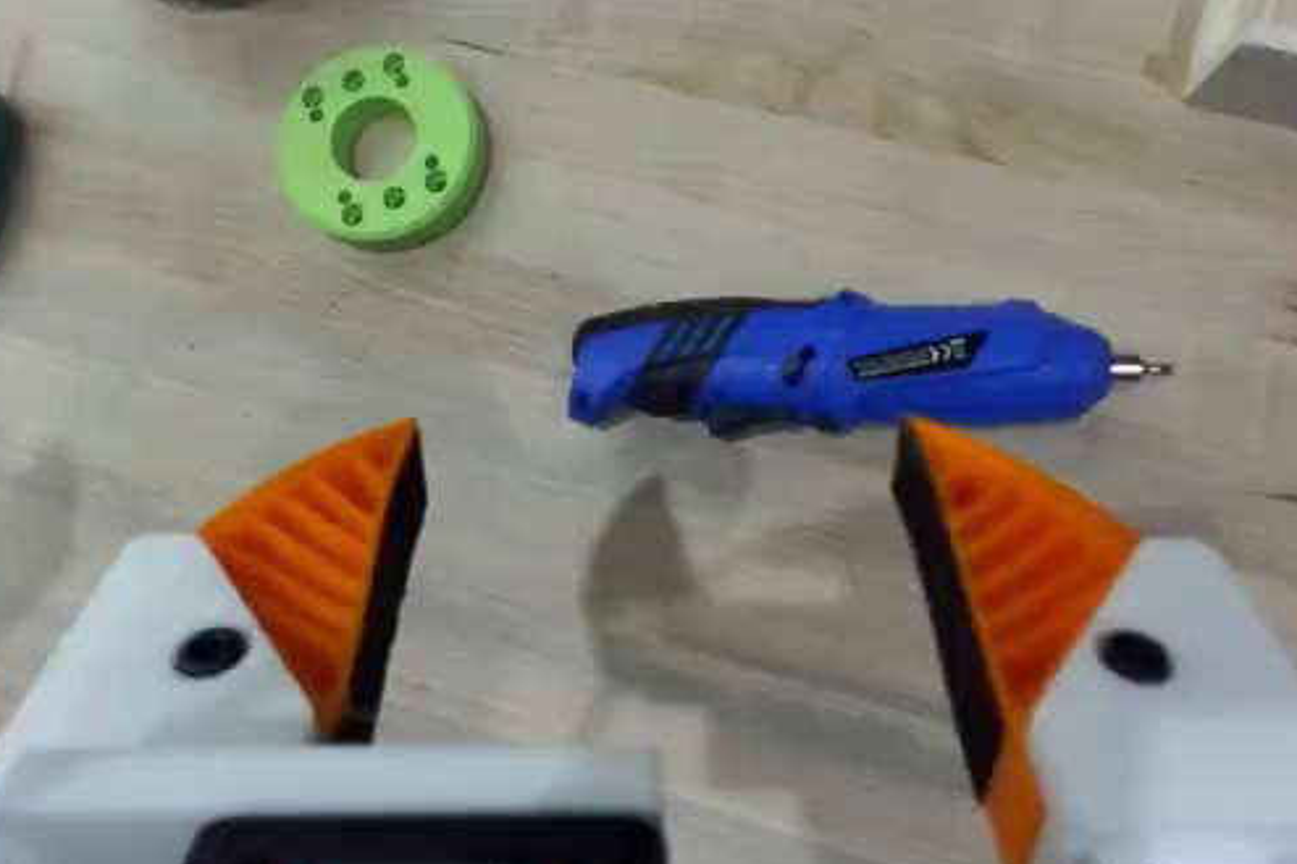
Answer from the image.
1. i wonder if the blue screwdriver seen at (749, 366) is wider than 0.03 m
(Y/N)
Y.
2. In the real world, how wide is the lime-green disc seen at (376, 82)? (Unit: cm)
The lime-green disc seen at (376, 82): about 9.0 cm.
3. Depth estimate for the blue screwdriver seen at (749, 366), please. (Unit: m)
0.360 m from the camera.
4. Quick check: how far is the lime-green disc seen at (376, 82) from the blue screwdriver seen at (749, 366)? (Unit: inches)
I'd say 8.1 in.
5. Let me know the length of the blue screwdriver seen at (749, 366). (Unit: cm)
19.8 cm, roughly.
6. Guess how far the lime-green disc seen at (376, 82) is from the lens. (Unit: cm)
Looks like 41.3 cm.
